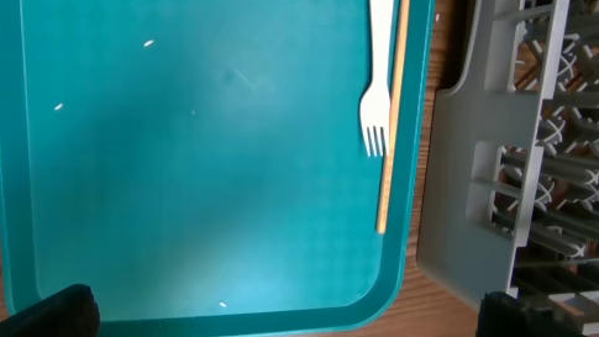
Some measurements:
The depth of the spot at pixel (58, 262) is 0.289m.
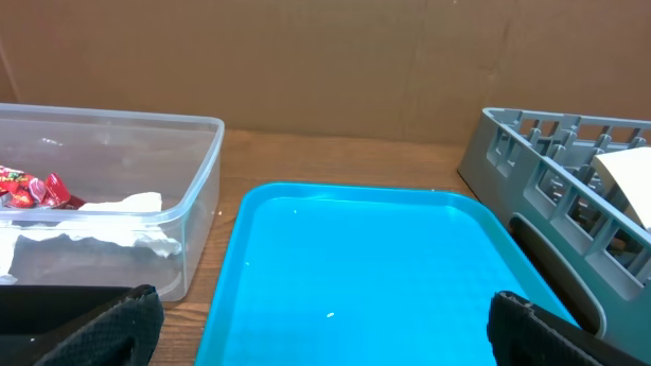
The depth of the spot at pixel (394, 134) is 0.626m.
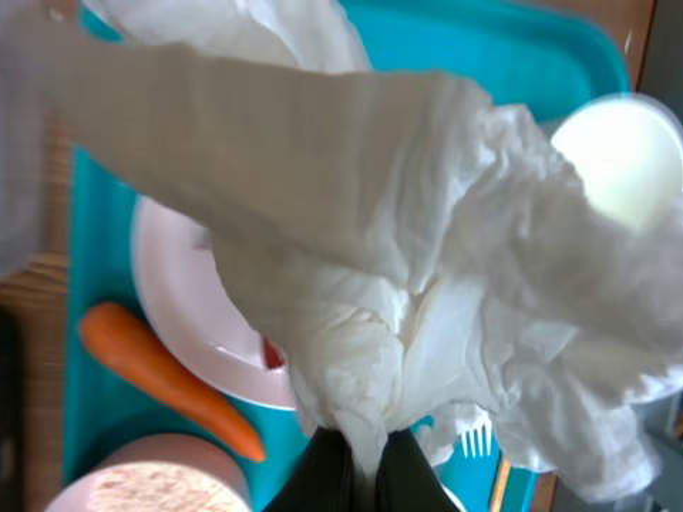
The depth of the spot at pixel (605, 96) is 0.270m.
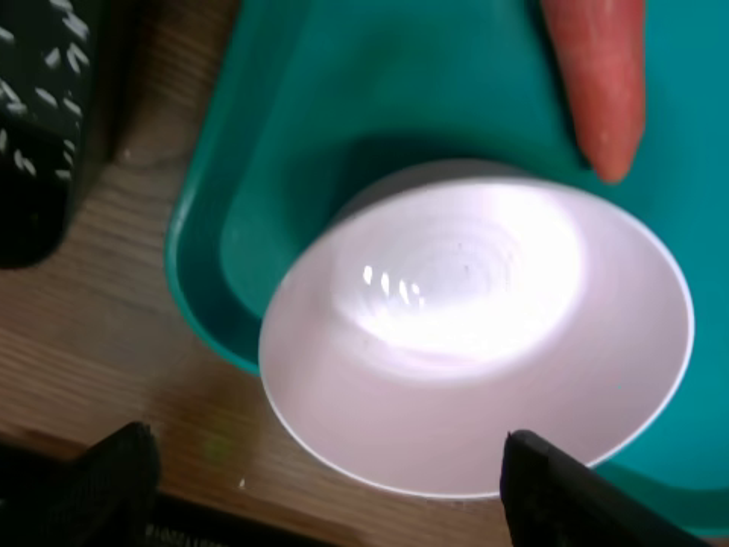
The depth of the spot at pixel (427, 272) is 0.171m.
